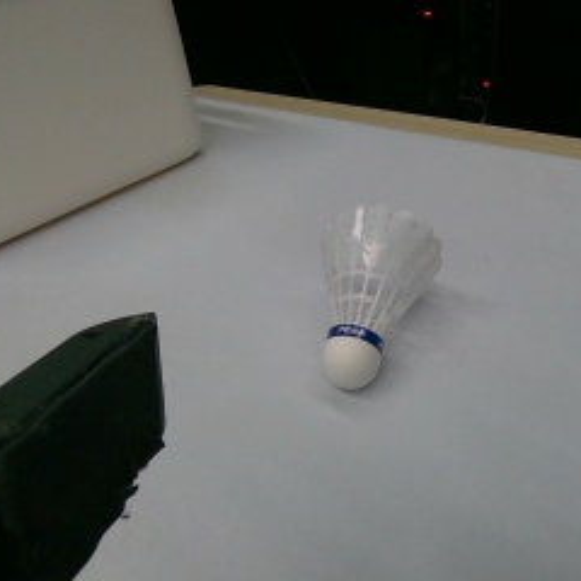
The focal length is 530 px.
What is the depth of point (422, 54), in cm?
135.2
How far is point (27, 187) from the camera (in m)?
0.359
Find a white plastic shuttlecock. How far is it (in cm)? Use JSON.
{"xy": [381, 248], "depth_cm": 23.9}
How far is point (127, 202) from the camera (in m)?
0.401
